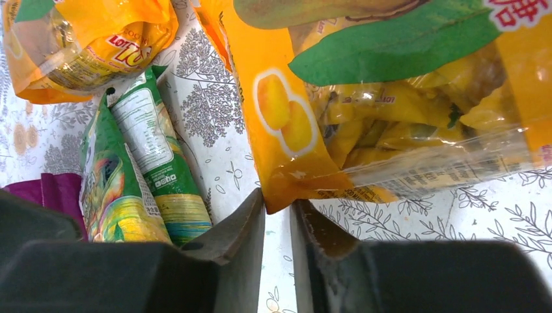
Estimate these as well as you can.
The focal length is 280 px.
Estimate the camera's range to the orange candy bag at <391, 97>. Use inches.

In this image, the depth of the orange candy bag at <391, 97> is roughly 3.5 in.

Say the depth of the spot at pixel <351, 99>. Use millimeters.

Looking through the camera, the spot at pixel <351, 99> is about 92 mm away.

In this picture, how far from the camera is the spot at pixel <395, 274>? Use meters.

The camera is separated from the spot at pixel <395, 274> by 0.031 m.

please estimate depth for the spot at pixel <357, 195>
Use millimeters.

The estimated depth of the spot at pixel <357, 195> from the camera is 113 mm.

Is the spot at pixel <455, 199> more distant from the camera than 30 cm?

no

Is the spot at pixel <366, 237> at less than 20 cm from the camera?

yes

